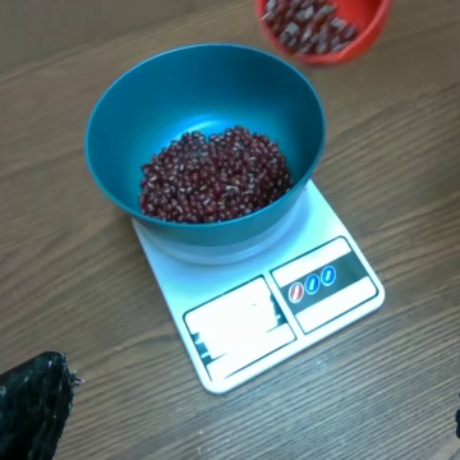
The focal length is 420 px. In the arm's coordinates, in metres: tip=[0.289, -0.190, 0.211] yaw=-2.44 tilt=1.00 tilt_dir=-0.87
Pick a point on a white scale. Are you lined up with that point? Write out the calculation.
White scale: at (267, 293)
Where the gripper would land if lowered straight down: (272, 446)
Offset right in the picture ≈ -0.004 m
Offset up in the picture ≈ 0.103 m
Picture right, in the arm's axes = (cos(yaw), sin(yaw)) = (cos(-2.44), sin(-2.44)) = (-0.764, -0.645)
Picture up, in the arm's axes = (-sin(yaw), cos(yaw)) = (0.645, -0.764)
Move = offset right * picture right + offset up * picture up = -0.004 * (-0.764, -0.645) + 0.103 * (0.645, -0.764) = (0.069, -0.076) m
Target = tip + move = (0.289, -0.190) + (0.069, -0.076) = (0.358, -0.266) m
Length of the move = sqrt(0.069^2 + (-0.076)^2) = 0.103 m
Lined up (within 0.02 m)? 0.103 >= 0.02, so no
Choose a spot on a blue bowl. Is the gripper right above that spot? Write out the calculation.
Blue bowl: at (211, 87)
Where the gripper would land if lowered straight down: (272, 446)
Offset right in the picture ≈ -0.053 m
Offset up in the picture ≈ 0.266 m
Picture right, in the arm's axes = (cos(yaw), sin(yaw)) = (cos(-2.44), sin(-2.44)) = (-0.764, -0.645)
Picture up, in the arm's axes = (-sin(yaw), cos(yaw)) = (0.645, -0.764)
Move = offset right * picture right + offset up * picture up = -0.053 * (-0.764, -0.645) + 0.266 * (0.645, -0.764) = (0.212, -0.169) m
Target = tip + move = (0.289, -0.190) + (0.212, -0.169) = (0.501, -0.359) m
Length of the move = sqrt(0.212^2 + (-0.169)^2) = 0.271 m
Lined up (within 0.02 m)? 0.271 >= 0.02, so no
